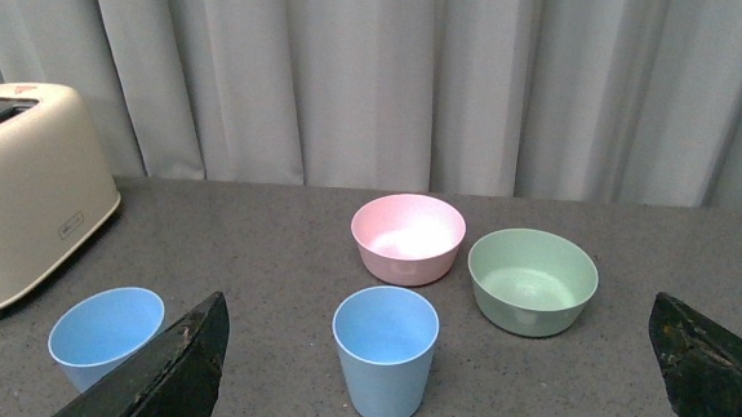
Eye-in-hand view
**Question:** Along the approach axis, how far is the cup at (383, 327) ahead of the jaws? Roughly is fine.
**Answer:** 0.23 metres

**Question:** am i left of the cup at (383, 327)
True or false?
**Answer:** false

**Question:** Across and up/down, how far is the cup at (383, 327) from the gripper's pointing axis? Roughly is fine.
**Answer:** 0.01 metres to the left / 0.23 metres down

